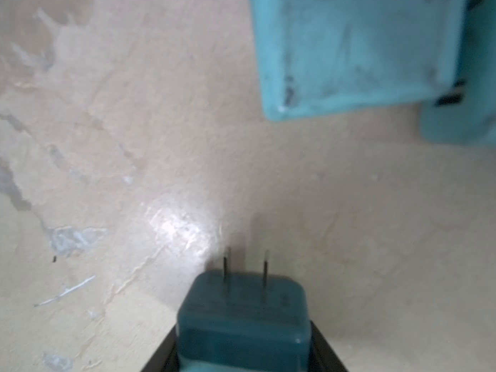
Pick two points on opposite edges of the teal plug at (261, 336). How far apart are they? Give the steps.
Actual size ≈ 4.1 cm
Endpoints: (176, 336), (311, 336)
Size in pixels = 311 - 176 = 135 px
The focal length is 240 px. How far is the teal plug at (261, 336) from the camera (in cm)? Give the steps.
Depth = focal length × actual size / size in pixels = 240 × 4.1 / 135 = 7.3 cm
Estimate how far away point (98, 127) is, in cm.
8.9
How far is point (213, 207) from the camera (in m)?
0.09
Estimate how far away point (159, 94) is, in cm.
8.3
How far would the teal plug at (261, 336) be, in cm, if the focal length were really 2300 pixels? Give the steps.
Depth = focal length × actual size / size in pixels = 2300 × 4.1 / 135 = 69.9 cm
